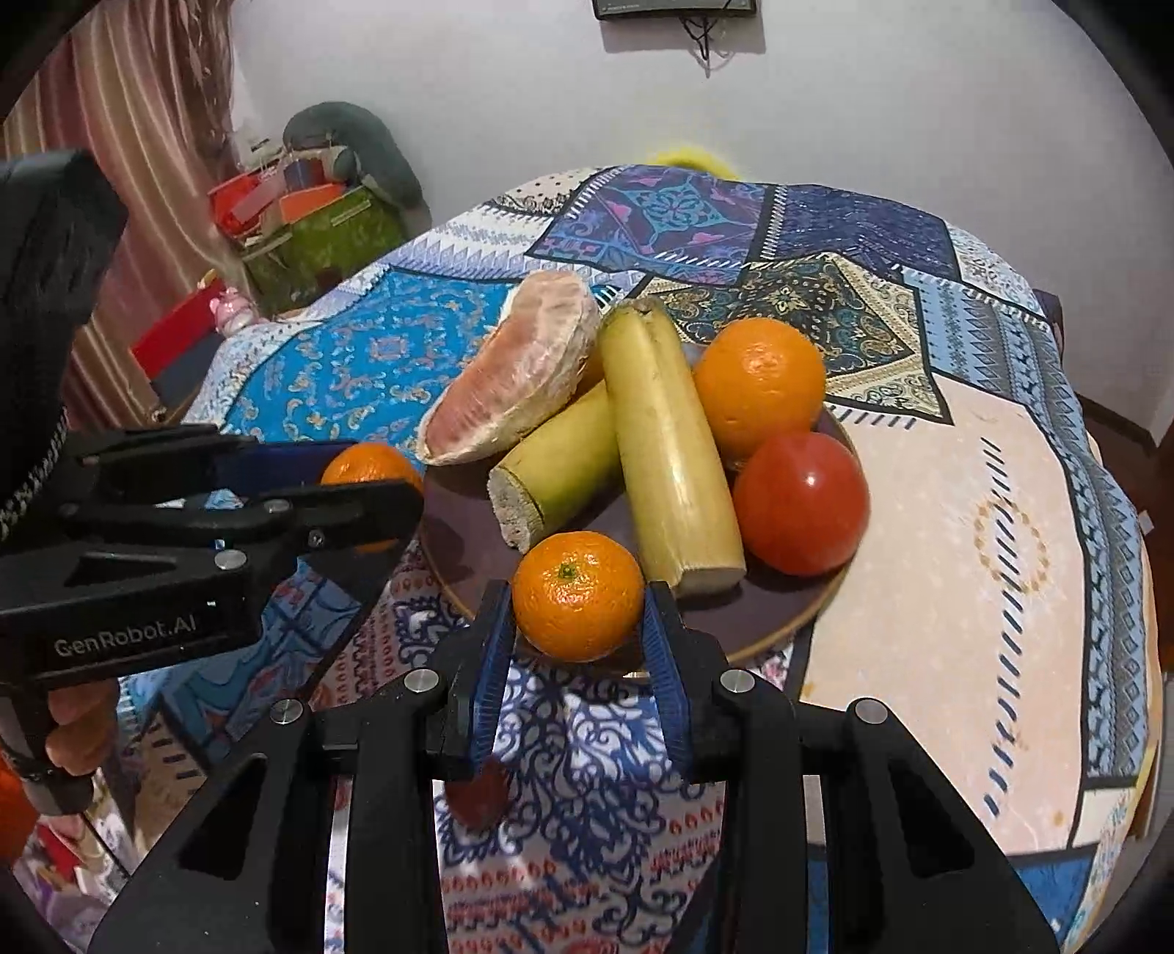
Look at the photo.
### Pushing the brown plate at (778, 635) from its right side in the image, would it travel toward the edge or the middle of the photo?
the middle

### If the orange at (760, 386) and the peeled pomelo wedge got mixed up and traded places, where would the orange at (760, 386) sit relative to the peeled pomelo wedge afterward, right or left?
left

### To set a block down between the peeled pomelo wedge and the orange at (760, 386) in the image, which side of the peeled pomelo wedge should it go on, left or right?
right

